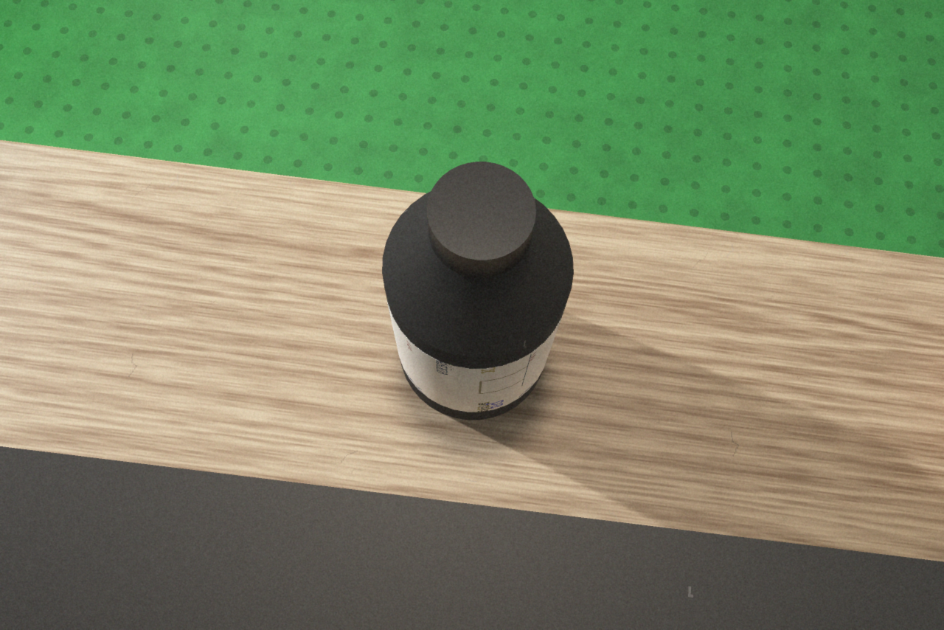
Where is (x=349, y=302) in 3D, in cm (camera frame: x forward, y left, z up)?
(35.8, 5.2, 0.5)

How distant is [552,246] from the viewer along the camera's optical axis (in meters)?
0.258

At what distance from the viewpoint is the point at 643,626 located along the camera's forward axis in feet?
0.396

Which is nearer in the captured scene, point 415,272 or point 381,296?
point 415,272

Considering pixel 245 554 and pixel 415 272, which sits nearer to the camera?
pixel 245 554

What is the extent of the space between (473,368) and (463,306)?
30mm

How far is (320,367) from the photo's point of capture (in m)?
0.348

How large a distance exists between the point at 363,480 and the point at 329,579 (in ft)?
0.702

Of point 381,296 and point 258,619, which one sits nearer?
point 258,619

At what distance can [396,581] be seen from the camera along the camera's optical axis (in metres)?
0.122

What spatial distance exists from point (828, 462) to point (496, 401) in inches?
5.44

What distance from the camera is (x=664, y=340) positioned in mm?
355

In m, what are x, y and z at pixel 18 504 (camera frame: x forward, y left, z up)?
(0.125, 0.067, -0.028)

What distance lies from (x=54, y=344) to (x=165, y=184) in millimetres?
83

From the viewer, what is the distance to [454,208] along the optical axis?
9.11 inches

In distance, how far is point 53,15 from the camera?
4.235 ft

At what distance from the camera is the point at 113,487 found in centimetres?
12.6
